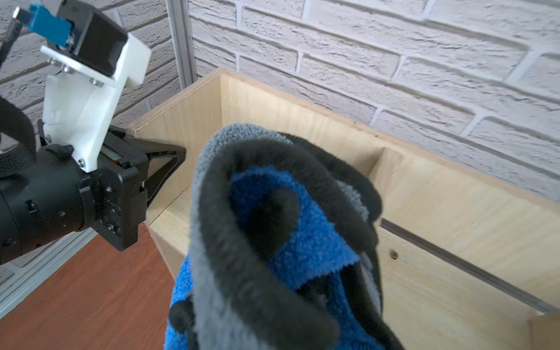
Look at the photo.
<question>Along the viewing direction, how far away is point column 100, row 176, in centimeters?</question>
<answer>15.8</answer>
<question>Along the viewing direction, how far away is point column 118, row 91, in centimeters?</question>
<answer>15.2</answer>
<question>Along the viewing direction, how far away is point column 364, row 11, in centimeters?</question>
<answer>36.8</answer>
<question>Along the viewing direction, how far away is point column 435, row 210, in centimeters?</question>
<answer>23.3</answer>
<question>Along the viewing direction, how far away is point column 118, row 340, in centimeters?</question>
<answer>40.0</answer>
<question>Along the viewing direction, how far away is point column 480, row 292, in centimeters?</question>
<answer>26.0</answer>
